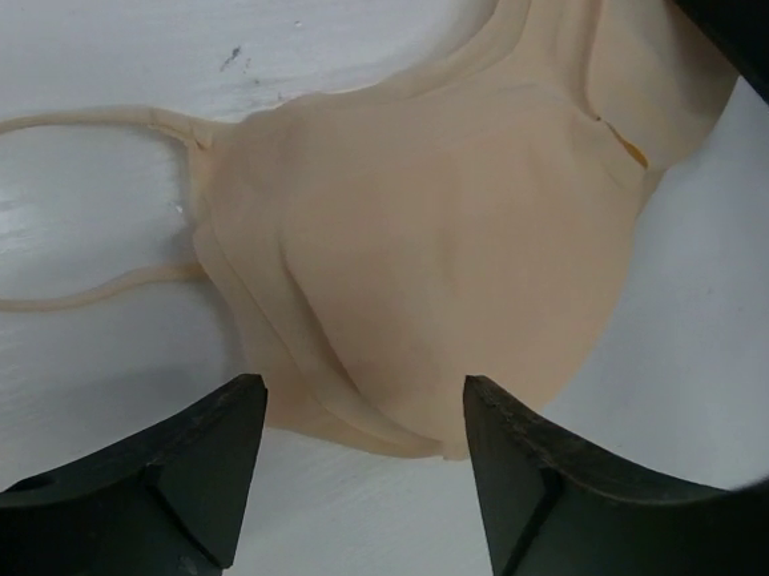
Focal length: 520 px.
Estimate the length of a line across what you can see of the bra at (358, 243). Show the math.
Actual size: about 13.4 cm
Endpoints: (322, 94), (410, 456)
Size in the image = sqrt((410 - 322)^2 + (456 - 94)^2) = 373 px
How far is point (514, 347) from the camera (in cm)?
18.7
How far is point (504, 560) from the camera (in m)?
0.105
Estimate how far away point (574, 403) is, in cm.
26.4
